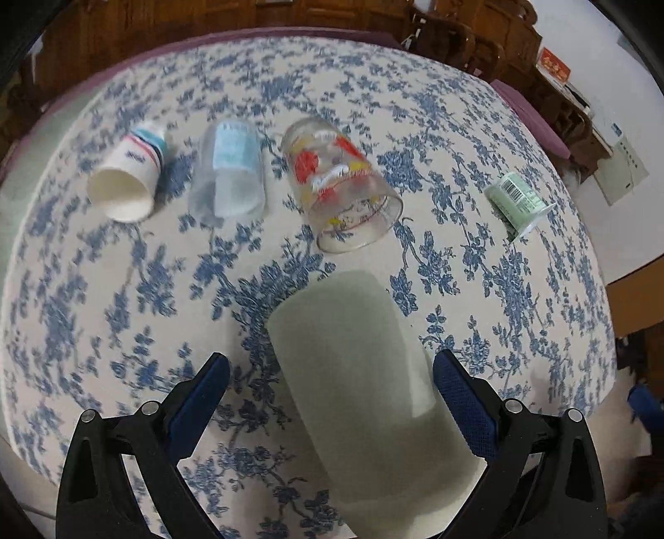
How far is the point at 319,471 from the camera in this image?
142 mm

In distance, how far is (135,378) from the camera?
140mm

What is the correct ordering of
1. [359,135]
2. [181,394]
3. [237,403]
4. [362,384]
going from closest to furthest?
[181,394] < [362,384] < [237,403] < [359,135]

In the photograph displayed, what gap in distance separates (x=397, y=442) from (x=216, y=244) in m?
0.186

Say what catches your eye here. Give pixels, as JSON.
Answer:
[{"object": "floral worktop", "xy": [104, 290]}, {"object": "cream cup", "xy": [365, 373]}]

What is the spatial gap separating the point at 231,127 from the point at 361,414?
0.723 ft

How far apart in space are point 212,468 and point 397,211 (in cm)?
24.5

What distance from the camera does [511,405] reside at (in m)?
0.064

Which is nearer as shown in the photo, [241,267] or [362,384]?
[362,384]

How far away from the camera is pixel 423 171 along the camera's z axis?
0.810 ft

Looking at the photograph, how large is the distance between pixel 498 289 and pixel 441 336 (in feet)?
0.288

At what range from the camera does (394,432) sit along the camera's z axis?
11.8 cm

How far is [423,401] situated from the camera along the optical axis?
12.1 centimetres

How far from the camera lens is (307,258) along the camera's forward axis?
7.59 inches

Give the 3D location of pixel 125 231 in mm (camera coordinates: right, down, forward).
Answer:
(-191, -47, 176)

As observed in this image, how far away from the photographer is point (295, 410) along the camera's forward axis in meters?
0.156

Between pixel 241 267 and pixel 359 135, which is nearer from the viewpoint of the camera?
pixel 241 267

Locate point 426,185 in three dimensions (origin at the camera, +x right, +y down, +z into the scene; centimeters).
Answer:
(9.9, -10.1, 24.0)
